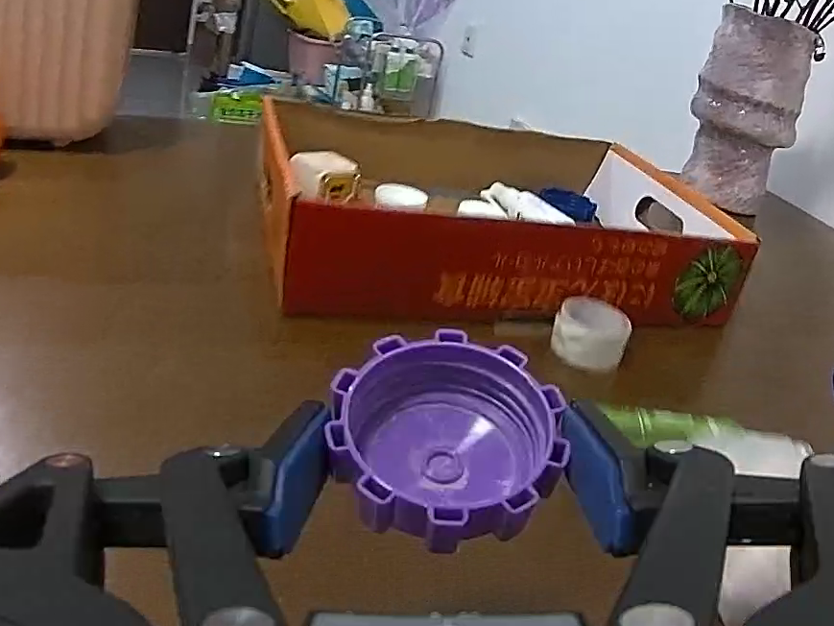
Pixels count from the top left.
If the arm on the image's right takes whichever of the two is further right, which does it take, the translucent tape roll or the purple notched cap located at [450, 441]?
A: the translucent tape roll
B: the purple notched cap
A
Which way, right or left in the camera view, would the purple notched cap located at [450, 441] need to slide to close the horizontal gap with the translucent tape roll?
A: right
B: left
A
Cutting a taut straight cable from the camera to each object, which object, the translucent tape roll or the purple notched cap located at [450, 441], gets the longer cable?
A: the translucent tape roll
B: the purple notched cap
A
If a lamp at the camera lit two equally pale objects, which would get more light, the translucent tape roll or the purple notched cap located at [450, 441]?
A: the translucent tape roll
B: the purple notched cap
B
